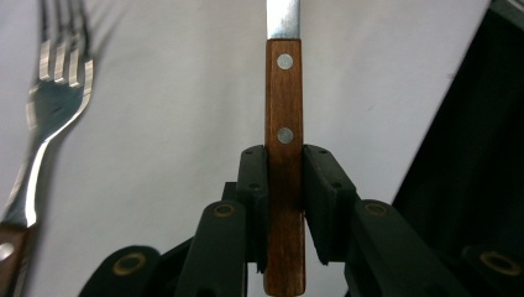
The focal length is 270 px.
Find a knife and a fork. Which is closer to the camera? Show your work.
Knife: pixel (284, 124), depth ≈ 8.7 cm
Fork: pixel (53, 93), depth ≈ 12.5 cm
Comparison: 8.7 < 12.5
Closer to the camera: knife
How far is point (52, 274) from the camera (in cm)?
12.1
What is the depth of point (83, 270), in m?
0.123
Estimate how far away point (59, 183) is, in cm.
12.4
